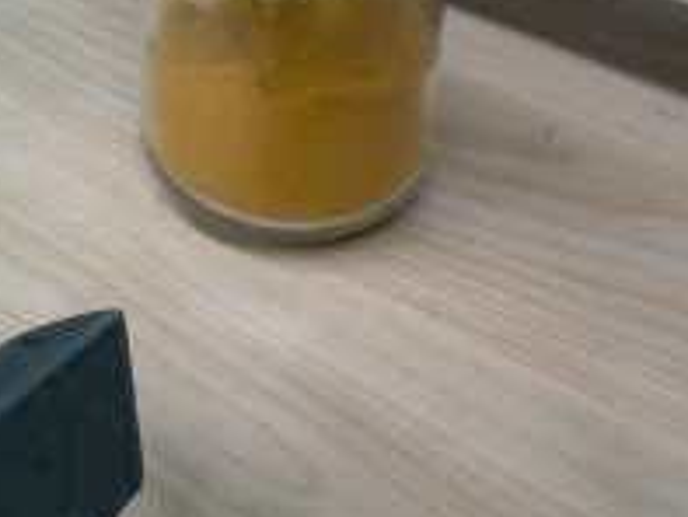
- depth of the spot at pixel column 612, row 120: 16.7 cm
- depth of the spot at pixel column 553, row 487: 9.7 cm
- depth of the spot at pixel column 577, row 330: 11.8 cm
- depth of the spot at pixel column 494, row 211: 13.8 cm
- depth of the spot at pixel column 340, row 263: 12.4 cm
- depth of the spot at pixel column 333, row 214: 12.0 cm
